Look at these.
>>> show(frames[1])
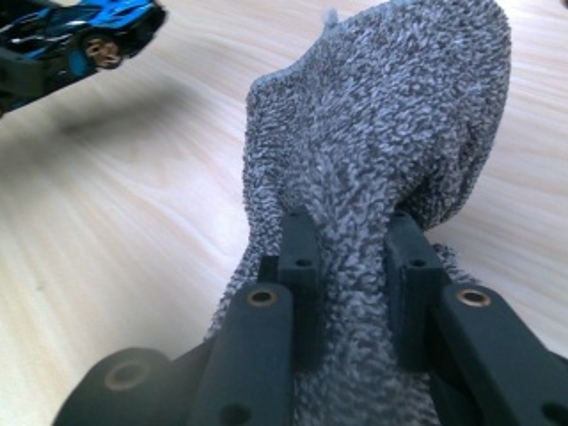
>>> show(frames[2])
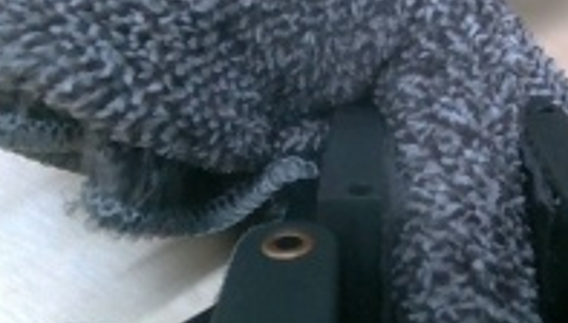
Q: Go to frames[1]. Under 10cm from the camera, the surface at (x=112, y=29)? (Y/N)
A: N
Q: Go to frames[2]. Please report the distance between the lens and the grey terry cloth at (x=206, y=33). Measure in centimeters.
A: Around 7.4cm
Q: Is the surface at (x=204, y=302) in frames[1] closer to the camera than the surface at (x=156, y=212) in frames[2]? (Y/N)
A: N
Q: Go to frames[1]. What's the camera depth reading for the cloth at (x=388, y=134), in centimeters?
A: Around 9.0cm
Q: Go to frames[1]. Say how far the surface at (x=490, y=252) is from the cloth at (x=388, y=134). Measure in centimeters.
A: Around 10.7cm
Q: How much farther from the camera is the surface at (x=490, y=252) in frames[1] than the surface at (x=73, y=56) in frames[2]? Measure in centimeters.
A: 9.5cm
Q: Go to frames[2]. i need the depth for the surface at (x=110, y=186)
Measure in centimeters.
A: Around 7.9cm
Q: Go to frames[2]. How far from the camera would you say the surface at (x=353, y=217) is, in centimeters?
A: Around 6.9cm
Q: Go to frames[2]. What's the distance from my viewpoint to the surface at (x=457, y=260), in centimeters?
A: Around 6.8cm
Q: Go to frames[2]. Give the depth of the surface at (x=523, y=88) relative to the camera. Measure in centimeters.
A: Around 8.6cm
